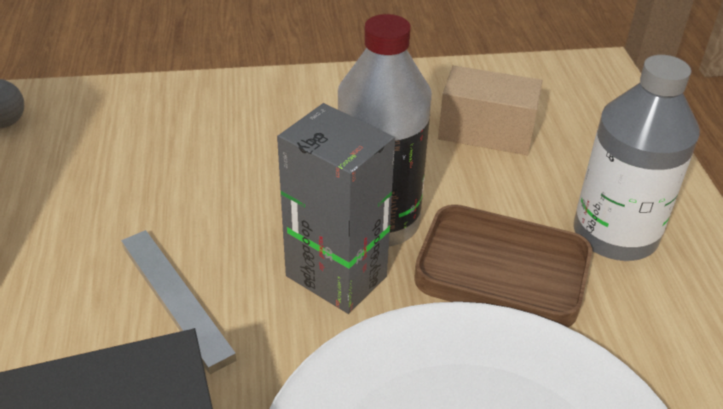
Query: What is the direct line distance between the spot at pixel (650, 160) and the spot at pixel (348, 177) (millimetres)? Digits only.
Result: 214
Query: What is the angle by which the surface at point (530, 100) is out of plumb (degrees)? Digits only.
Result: 90
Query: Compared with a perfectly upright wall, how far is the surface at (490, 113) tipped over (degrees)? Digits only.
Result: 0
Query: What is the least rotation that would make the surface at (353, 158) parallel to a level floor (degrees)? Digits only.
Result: 0
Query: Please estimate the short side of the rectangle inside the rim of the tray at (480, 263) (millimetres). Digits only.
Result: 80
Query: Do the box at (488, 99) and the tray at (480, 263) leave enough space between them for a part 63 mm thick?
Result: yes
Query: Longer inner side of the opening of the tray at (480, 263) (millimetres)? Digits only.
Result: 114
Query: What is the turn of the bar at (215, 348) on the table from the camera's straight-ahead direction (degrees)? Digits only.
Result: 36
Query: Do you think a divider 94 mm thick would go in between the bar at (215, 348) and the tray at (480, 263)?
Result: yes
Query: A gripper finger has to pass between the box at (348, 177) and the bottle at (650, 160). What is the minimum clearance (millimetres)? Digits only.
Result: 156
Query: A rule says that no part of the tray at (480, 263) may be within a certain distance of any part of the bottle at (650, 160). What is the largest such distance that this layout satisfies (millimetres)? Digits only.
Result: 8
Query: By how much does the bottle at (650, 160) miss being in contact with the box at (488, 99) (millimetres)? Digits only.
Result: 73
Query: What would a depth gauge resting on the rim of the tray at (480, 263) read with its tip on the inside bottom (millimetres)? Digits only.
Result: 13
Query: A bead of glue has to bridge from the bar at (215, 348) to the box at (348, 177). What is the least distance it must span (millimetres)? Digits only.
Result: 66
